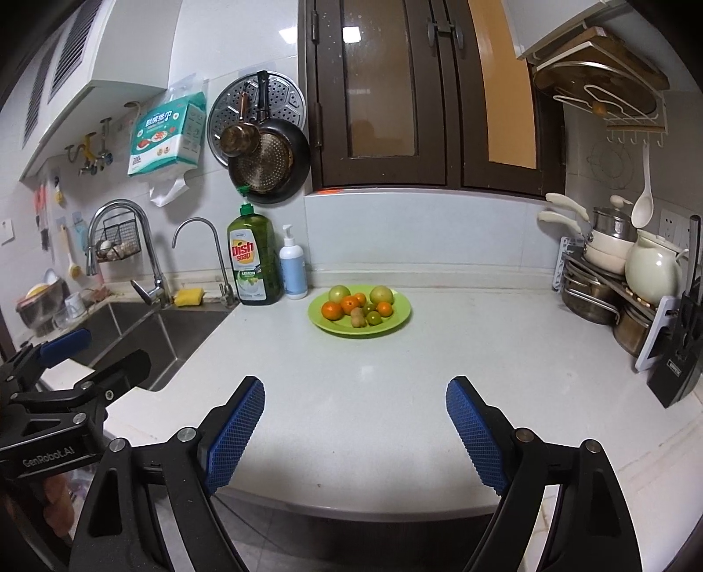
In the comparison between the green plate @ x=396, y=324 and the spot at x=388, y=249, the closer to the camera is the green plate @ x=396, y=324.
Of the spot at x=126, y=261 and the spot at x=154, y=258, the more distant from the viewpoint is the spot at x=126, y=261.
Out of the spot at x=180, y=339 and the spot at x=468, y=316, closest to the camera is the spot at x=468, y=316.
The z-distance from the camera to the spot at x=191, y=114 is 49.4 cm.
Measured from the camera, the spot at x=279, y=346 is 50.2 cm away.
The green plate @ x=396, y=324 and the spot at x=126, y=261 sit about 106.0 cm from each other.
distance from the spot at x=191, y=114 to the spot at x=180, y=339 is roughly 68.6 cm
